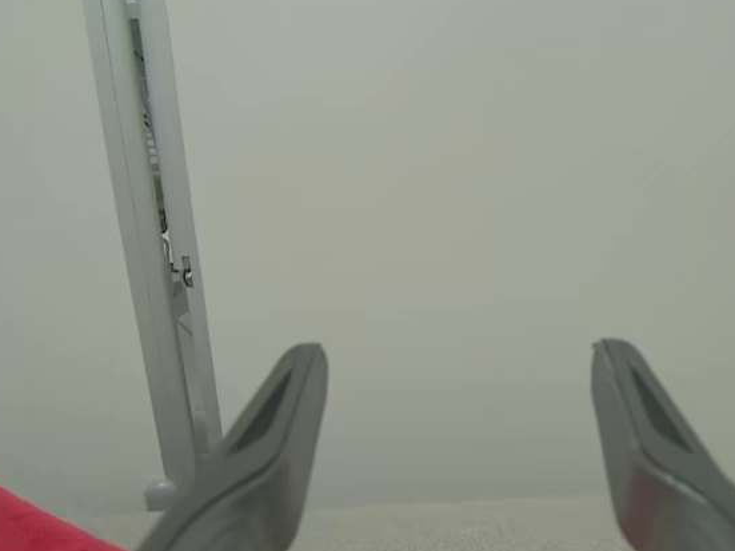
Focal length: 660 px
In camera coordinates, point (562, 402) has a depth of 69.1 cm.
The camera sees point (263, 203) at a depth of 68.6 cm.
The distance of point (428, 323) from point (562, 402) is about 17.0 cm.
